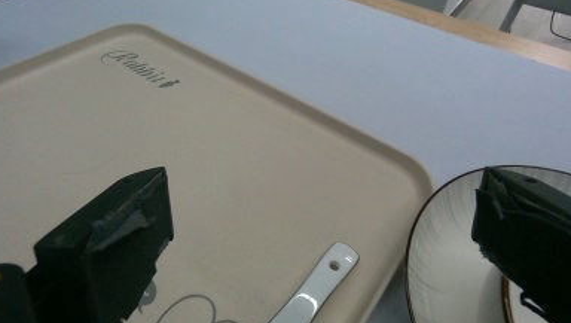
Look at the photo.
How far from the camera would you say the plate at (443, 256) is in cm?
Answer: It's 18.5 centimeters away.
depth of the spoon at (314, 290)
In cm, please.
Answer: Roughly 17.9 centimeters from the viewpoint.
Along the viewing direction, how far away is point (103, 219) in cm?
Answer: It's roughly 6.5 centimeters from the lens.
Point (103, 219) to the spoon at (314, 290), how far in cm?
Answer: About 13.9 centimeters.
